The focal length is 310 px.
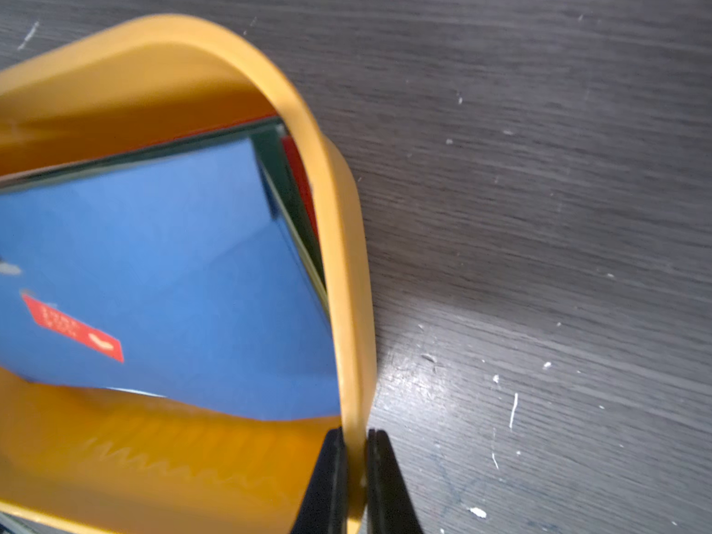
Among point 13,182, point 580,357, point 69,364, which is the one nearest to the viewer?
point 13,182

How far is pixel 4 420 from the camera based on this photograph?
0.162 meters

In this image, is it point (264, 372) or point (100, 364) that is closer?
point (264, 372)

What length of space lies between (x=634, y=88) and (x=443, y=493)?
0.591 ft

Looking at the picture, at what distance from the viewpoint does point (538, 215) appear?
117 mm

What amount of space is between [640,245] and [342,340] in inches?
4.53

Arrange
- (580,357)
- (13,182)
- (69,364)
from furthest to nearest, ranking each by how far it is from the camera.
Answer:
(69,364), (580,357), (13,182)

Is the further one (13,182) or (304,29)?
(304,29)

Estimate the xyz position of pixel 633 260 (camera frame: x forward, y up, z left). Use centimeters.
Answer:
(11.1, 0.2, -10.3)

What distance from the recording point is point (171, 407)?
0.177m

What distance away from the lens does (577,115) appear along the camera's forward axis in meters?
0.107

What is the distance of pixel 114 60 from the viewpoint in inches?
3.22

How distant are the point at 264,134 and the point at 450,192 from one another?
0.080 meters

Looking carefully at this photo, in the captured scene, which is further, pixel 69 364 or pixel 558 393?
pixel 69 364

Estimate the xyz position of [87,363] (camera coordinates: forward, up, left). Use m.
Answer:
(0.145, -0.041, 0.122)

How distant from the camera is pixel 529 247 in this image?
0.121 metres

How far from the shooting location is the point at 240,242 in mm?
86

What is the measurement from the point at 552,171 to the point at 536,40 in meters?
0.043

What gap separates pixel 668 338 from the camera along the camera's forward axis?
0.367 ft

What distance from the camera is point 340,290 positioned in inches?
2.93

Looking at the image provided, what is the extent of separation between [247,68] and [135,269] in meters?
0.068

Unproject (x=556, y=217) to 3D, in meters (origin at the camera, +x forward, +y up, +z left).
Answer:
(0.116, 0.018, -0.077)

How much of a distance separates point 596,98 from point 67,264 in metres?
0.189
